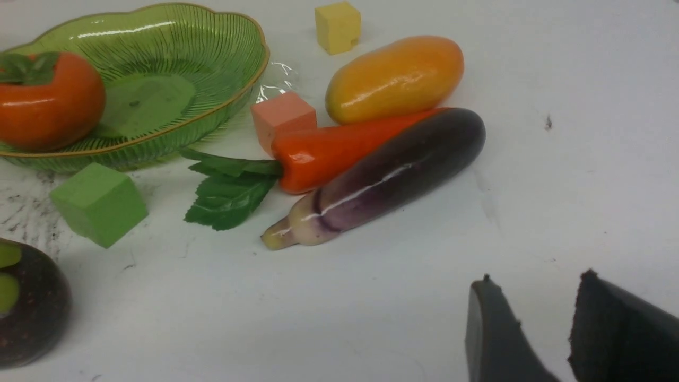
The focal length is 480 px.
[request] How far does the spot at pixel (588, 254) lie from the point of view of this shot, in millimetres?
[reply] 276
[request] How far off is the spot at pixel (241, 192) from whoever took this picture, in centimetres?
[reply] 30
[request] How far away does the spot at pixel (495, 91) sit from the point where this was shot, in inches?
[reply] 16
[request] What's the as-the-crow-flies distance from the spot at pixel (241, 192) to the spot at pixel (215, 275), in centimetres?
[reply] 5
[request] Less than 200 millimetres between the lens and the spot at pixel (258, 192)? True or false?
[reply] False
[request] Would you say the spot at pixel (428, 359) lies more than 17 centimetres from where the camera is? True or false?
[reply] True
